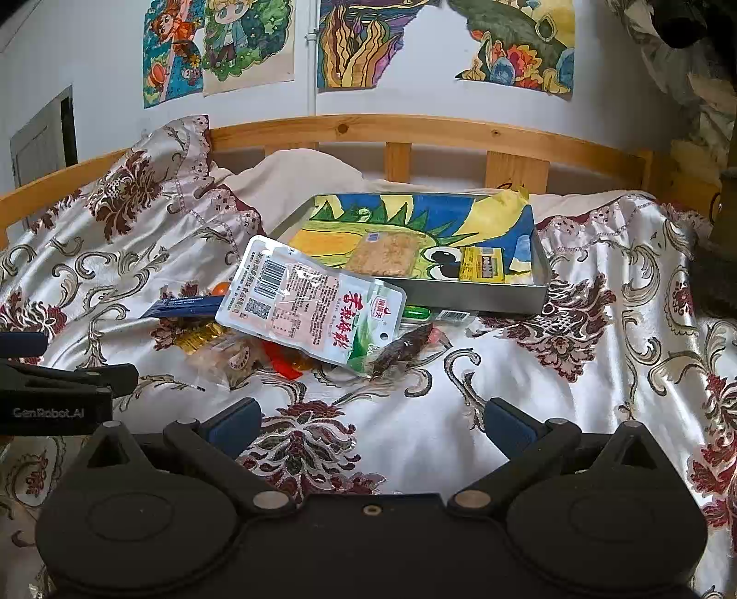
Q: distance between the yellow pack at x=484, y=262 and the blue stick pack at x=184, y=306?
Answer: 34 centimeters.
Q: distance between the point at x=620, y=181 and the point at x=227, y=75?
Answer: 89 centimeters.
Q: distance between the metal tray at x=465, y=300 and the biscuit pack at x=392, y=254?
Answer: 12 centimeters.
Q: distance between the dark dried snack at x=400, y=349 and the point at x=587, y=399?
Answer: 16 centimeters.
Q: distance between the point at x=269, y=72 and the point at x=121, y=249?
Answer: 50 centimeters.
